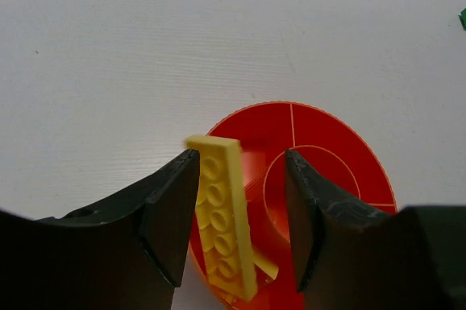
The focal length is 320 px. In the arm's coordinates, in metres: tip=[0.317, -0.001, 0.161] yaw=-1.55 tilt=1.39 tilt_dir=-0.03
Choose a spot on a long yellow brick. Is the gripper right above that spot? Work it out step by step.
Long yellow brick: pixel (222, 222)
Spot straight below the gripper: (240, 155)
Gap right in the image ≈ -0.004 m
Gap up in the image ≈ -0.027 m
Image right, in the arm's axes = (cos(yaw), sin(yaw)) = (cos(-1.55), sin(-1.55)) = (0.021, -1.000)
Image up, in the arm's axes = (-sin(yaw), cos(yaw)) = (1.000, 0.021)
Move = gap right · image right + gap up · image up = -0.004 · (0.021, -1.000) + (-0.027) · (1.000, 0.021) = (-0.027, 0.003) m
Goal = tip + move = (0.317, -0.001) + (-0.027, 0.003) = (0.290, 0.002) m
Distance to move = √((-0.027)² + 0.003²) = 0.027 m
Lined up (within 0.02 m)? 0.027 ≥ 0.02, so no
